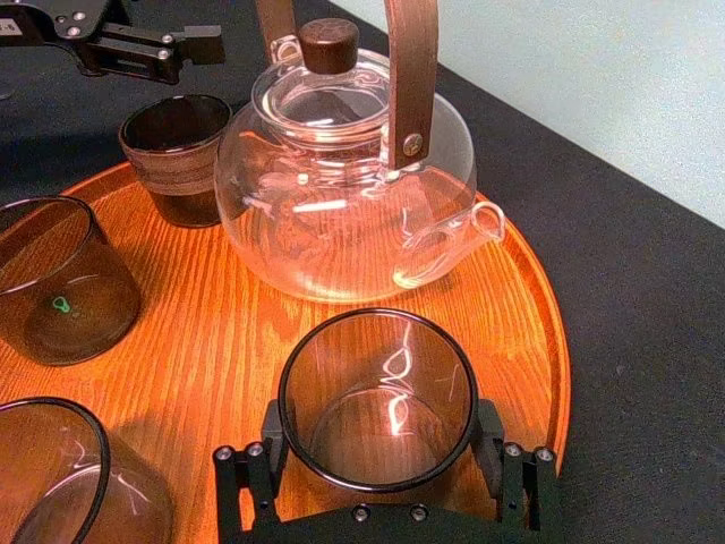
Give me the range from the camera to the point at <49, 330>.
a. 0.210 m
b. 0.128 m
a.
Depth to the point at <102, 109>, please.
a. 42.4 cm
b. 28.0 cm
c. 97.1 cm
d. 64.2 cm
a.
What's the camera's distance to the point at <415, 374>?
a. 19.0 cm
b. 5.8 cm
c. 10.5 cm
a.
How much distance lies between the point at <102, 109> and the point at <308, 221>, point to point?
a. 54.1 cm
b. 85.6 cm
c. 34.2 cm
c.
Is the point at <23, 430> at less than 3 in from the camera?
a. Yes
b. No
b.
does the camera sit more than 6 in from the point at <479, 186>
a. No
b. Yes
b.
